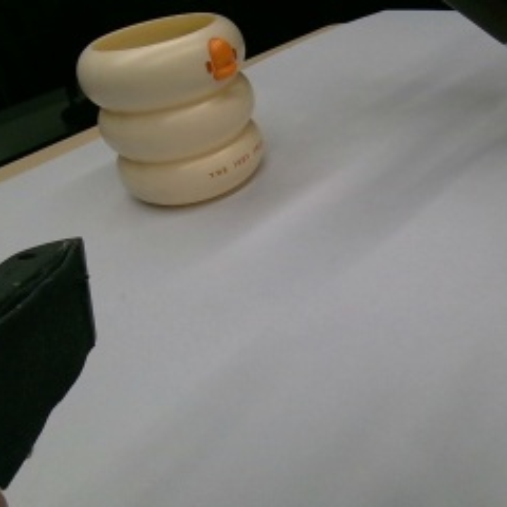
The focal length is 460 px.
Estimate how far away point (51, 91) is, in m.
1.721
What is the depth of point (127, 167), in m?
0.298
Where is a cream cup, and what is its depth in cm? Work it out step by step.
Position in the image: (165, 60)
Endpoints: (78, 81), (243, 45)
Span in the image = √((243 - 78)² + (81 - 45)²) = 169 px
True span ≈ 9.7 cm
Depth = focal length × true span / span in the image = 460 × 9.7 / 169 = 26.4 cm
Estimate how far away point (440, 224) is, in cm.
25.2
